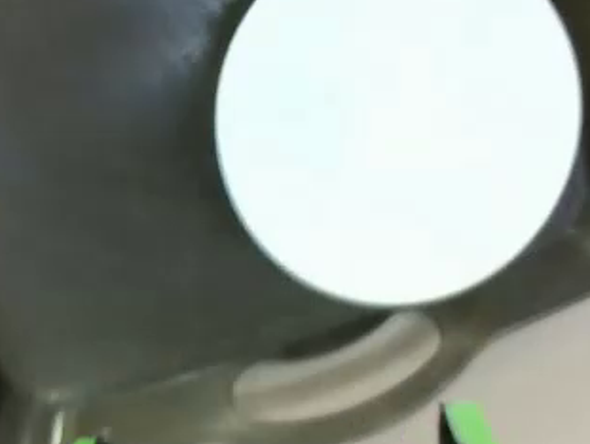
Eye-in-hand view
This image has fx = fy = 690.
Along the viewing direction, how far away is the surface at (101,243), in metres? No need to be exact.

Around 0.23 m

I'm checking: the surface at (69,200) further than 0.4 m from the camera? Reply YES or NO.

NO

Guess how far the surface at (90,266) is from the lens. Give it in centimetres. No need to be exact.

Around 23 cm

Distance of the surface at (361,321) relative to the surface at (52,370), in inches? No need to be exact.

Around 5 in

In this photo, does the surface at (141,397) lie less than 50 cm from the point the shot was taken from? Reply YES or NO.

YES

